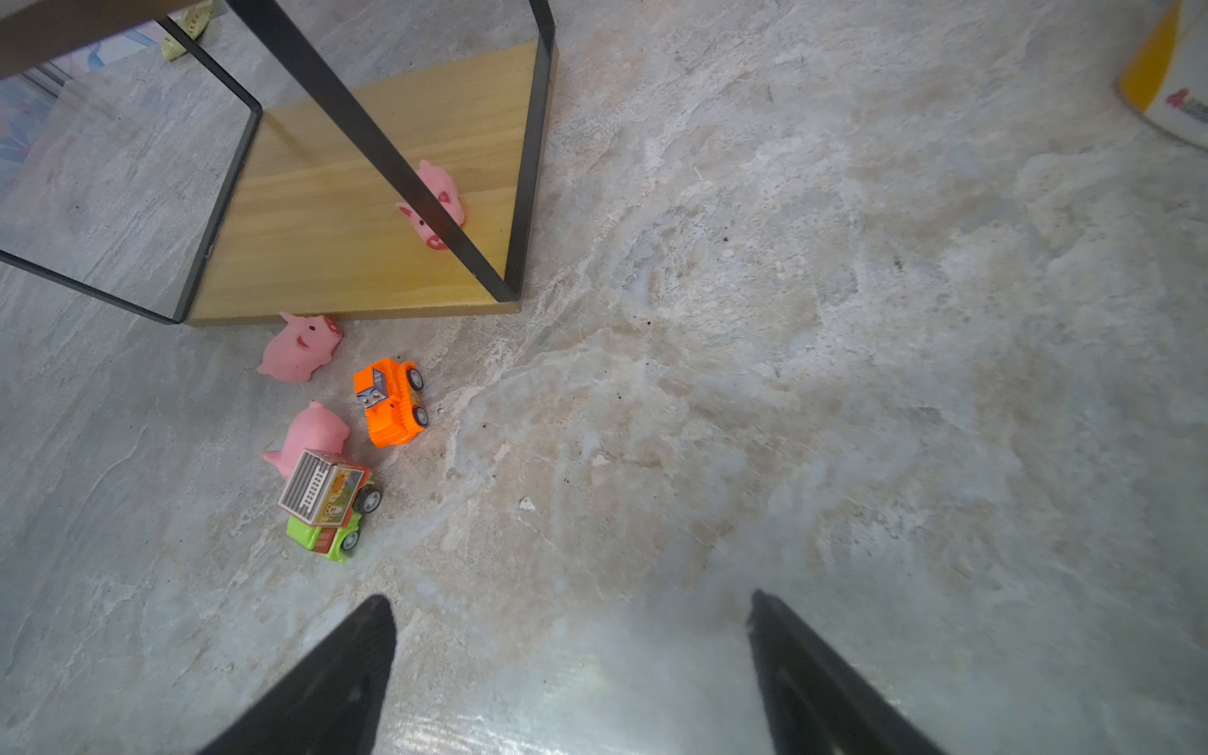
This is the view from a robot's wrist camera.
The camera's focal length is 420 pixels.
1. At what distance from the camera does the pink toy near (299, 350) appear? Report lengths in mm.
Roughly 263 mm.
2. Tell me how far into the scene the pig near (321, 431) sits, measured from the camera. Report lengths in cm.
That's 24.0 cm.
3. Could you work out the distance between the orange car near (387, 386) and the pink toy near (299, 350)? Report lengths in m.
0.076 m
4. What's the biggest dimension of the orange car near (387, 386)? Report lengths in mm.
Around 46 mm, longest side.
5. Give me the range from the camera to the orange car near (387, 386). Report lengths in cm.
23.4 cm or so.
